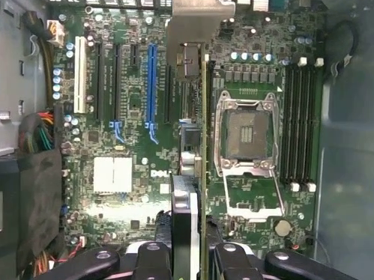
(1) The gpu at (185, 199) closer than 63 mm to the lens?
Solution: no
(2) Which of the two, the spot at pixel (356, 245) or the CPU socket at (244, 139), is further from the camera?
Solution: the CPU socket at (244, 139)
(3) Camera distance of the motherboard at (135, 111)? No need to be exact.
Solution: ~35 cm
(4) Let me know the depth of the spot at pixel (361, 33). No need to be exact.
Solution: ~30 cm
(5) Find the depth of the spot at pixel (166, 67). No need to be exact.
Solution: ~34 cm
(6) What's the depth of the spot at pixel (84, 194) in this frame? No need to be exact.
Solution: ~35 cm
